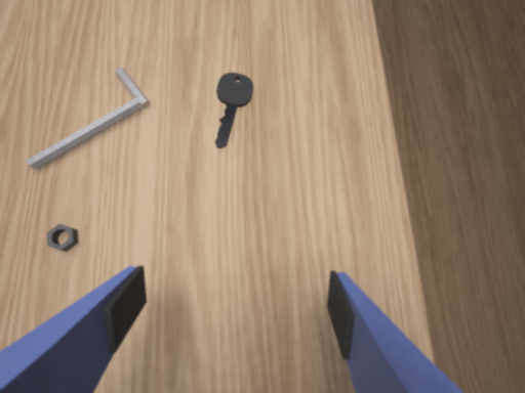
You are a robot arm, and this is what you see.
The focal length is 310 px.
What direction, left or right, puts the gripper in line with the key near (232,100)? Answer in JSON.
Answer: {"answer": "left"}
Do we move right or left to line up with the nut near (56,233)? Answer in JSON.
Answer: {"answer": "left"}
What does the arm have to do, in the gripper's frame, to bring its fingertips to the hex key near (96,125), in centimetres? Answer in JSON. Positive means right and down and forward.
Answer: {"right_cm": -9.0, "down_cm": -6.2, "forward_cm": 7.6}
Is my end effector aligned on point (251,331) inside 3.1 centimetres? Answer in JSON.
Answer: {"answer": false}
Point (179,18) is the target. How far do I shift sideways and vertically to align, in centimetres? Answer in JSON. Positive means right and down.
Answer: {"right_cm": -4.9, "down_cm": -13.3}
